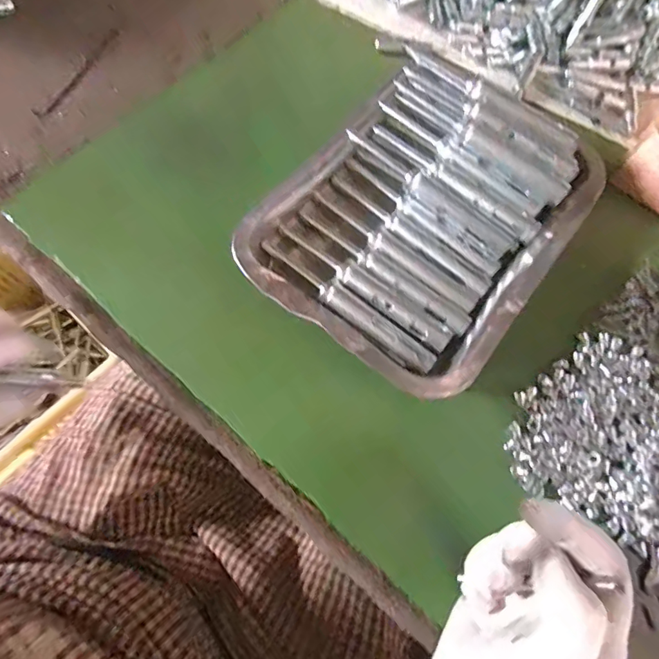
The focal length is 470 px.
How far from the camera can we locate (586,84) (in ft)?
1.331

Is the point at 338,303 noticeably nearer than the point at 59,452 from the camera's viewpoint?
Yes

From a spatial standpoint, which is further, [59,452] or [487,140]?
[59,452]

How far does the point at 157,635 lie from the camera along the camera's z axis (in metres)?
0.320

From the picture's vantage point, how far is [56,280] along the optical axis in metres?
0.341

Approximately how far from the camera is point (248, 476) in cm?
29.9

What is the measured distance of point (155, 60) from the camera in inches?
16.61

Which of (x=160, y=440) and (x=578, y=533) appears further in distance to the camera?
(x=160, y=440)

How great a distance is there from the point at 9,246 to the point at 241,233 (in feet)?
0.594

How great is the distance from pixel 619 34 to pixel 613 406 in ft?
1.108

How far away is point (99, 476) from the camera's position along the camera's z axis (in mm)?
399

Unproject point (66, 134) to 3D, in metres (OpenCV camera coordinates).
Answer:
(-0.220, -0.163, 0.390)

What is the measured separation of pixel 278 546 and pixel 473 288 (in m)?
0.285

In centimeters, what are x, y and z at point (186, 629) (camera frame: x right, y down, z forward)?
(-10.2, 21.5, 33.4)

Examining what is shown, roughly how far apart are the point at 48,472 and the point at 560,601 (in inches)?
15.66

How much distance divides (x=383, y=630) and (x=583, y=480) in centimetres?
19.8

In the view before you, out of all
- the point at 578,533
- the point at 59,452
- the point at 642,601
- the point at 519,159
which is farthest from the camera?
the point at 59,452

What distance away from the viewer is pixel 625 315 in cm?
33.8

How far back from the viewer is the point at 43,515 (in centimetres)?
39.2

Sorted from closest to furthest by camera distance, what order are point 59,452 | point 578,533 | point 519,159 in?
point 578,533
point 519,159
point 59,452

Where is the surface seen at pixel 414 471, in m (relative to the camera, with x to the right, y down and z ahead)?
(0.069, 0.114, 0.376)

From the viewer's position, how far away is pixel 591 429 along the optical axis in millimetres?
306

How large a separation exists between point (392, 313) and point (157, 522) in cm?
28.4
